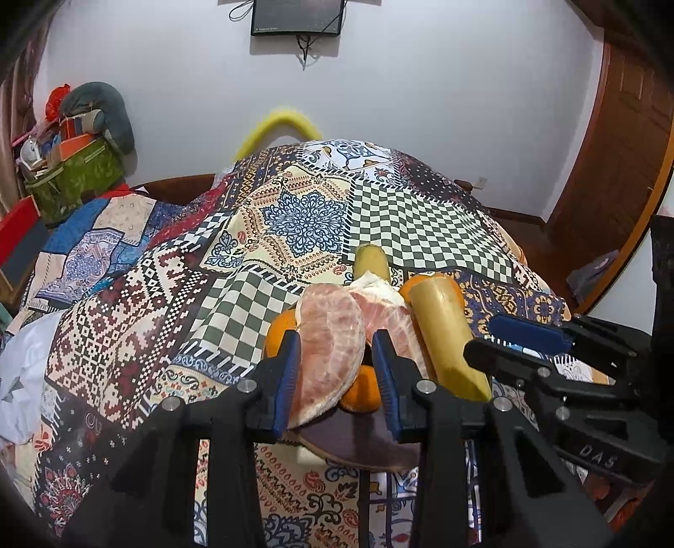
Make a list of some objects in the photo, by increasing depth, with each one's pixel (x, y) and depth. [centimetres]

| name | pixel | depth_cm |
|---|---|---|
| brown round plate | [364, 441] | 14.9 |
| peeled pomelo segment | [330, 328] | 15.4 |
| orange fruit | [363, 396] | 15.7 |
| yellow foam tube | [445, 331] | 16.2 |
| orange fruit | [286, 320] | 17.8 |
| peeled pomelo segment | [381, 306] | 19.1 |
| patchwork blanket | [186, 310] | 21.1 |
| yellow-green cylindrical vegetable | [371, 257] | 26.1 |
| yellow foam tube | [294, 119] | 109.4 |

